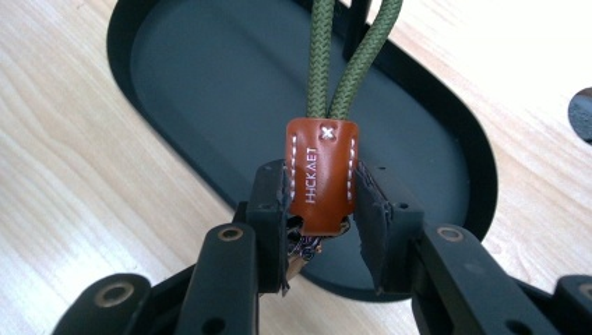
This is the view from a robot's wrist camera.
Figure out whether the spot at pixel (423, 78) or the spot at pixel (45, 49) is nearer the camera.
the spot at pixel (423, 78)
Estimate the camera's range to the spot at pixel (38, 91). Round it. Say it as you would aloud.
twenty-four centimetres
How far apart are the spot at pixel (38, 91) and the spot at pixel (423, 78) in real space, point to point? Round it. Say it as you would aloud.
twenty-nine centimetres
